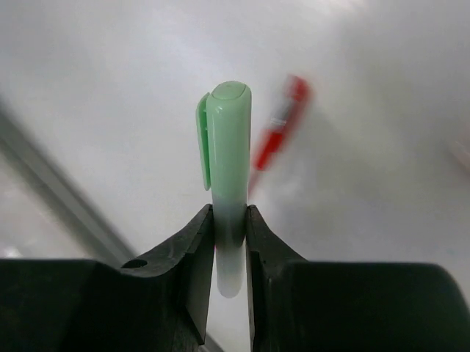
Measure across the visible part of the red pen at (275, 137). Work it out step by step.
Physical span ≈ 1.6 cm
Opposite edges: (265, 132), (284, 142)
Span in the image = √((284 − 265)² + (142 − 132)²) = 21 px
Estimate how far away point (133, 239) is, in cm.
31.3
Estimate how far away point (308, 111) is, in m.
0.188
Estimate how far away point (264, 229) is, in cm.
10.8
